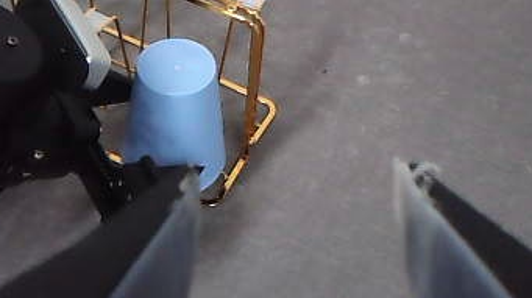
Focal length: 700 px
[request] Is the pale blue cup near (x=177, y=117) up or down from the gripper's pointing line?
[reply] Down.
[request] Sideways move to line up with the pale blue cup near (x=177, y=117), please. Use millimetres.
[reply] Left 93 mm.
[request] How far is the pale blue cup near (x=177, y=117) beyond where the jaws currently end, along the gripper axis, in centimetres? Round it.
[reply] Approximately 32 cm.
